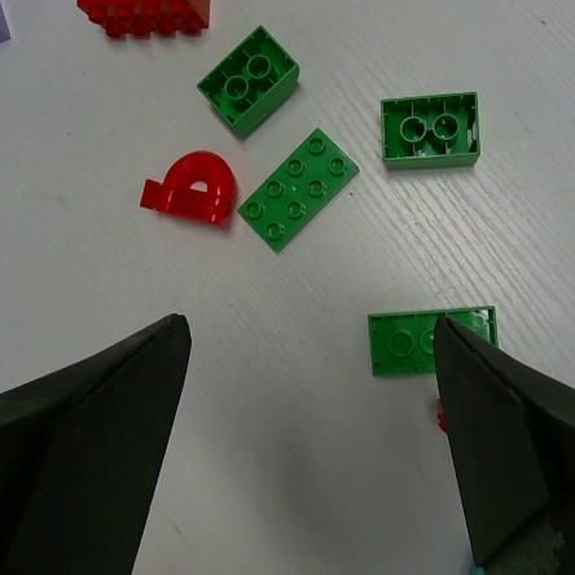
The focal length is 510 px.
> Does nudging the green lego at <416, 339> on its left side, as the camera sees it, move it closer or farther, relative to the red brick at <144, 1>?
Farther
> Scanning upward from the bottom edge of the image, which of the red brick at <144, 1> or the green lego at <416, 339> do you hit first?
The green lego
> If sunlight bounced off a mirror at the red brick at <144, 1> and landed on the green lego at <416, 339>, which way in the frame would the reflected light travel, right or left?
Right
